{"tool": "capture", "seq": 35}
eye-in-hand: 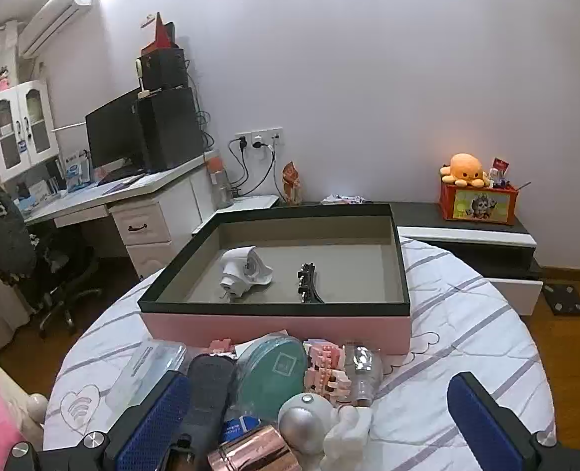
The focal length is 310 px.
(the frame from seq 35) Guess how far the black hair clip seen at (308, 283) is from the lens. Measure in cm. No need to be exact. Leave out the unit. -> 36
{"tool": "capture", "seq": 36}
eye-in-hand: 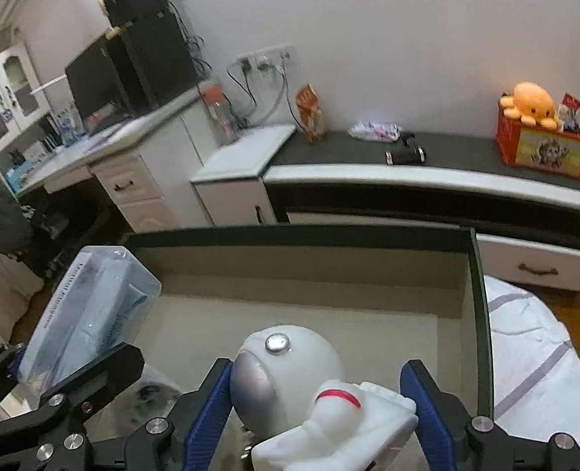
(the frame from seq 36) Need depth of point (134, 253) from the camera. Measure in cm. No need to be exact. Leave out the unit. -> 27
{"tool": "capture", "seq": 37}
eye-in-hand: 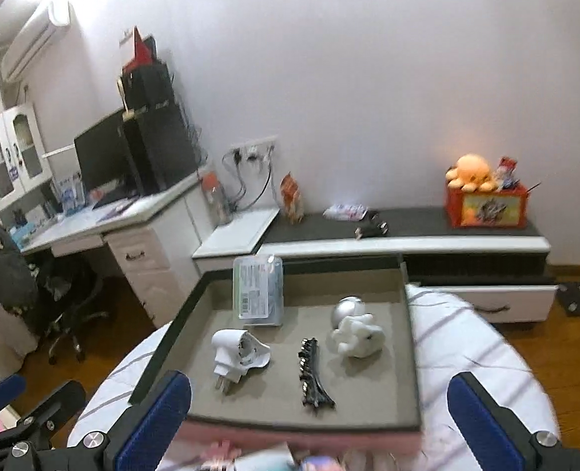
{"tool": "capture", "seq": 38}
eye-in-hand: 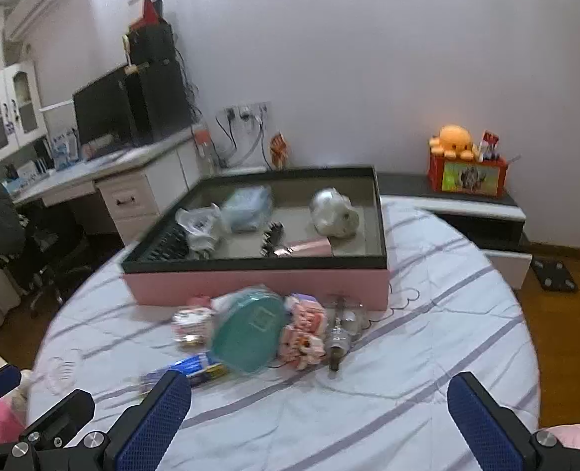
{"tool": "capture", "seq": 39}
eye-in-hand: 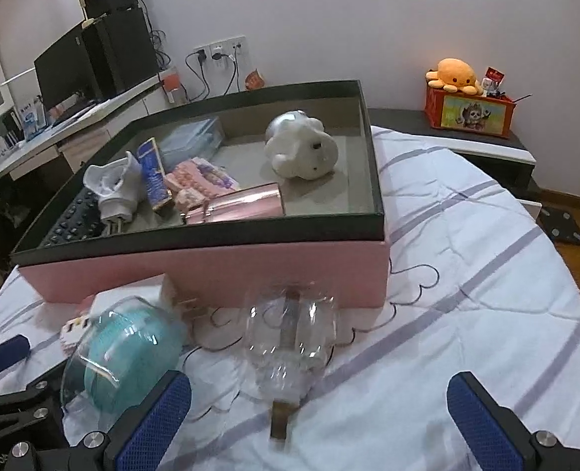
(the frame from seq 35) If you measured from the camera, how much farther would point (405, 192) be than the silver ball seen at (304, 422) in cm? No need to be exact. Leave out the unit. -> 122
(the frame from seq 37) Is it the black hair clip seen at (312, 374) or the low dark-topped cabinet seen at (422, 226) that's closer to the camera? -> black hair clip
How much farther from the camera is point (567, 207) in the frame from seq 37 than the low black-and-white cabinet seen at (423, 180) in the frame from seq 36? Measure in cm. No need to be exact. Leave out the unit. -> 25
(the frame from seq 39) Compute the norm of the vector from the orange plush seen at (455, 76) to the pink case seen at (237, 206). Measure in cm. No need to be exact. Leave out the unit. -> 108
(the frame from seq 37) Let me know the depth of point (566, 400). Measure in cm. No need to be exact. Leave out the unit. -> 64
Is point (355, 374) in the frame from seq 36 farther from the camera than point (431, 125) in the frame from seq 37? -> no
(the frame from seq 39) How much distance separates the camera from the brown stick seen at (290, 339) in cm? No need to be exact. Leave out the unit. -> 14
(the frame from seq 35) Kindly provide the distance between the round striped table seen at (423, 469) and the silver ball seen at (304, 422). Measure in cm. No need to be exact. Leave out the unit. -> 9
